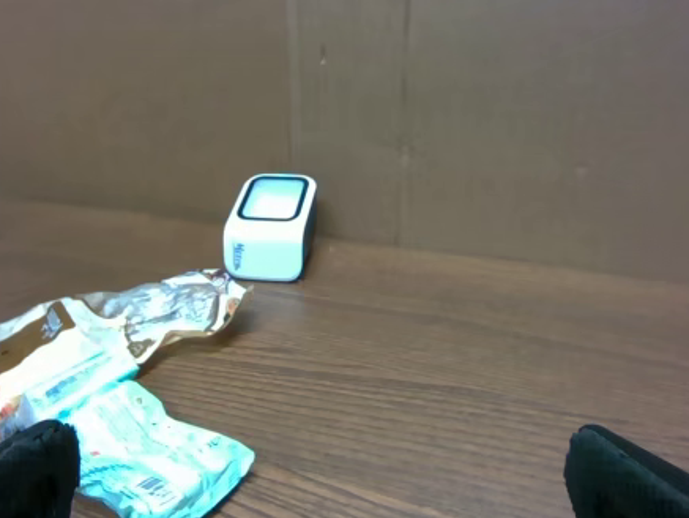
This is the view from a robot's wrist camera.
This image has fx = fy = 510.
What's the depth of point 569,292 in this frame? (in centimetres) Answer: Roughly 53.7 centimetres from the viewpoint.
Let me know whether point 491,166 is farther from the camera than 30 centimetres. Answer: Yes
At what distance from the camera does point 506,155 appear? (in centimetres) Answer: Somewhere near 56.7 centimetres.
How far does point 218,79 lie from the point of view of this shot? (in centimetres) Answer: 65.3 centimetres or so.
